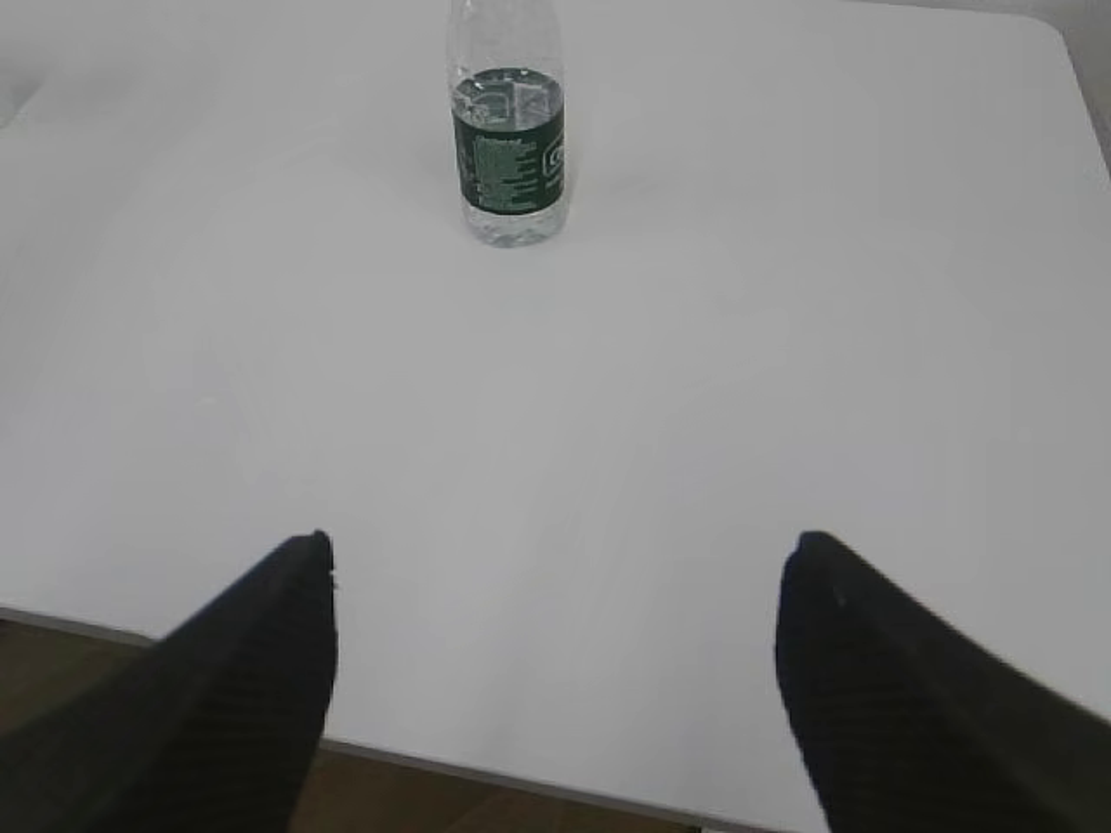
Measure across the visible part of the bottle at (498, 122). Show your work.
Actual span ≈ 5.7 cm
Opposite edges: (454, 124), (565, 121)
Span in pixels = √((565 - 454)² + (124 - 121)²) = 111 px
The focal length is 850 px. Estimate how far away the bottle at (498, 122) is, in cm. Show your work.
Depth = focal length · actual span / span in pixels = 850 · 5.7 / 111 = 43.6 cm
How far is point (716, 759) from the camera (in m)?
0.32
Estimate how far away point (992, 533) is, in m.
0.37
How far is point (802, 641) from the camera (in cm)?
10.8
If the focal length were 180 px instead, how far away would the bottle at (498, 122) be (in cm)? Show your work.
Depth = focal length · actual span / span in pixels = 180 · 5.7 / 111 = 9.2 cm
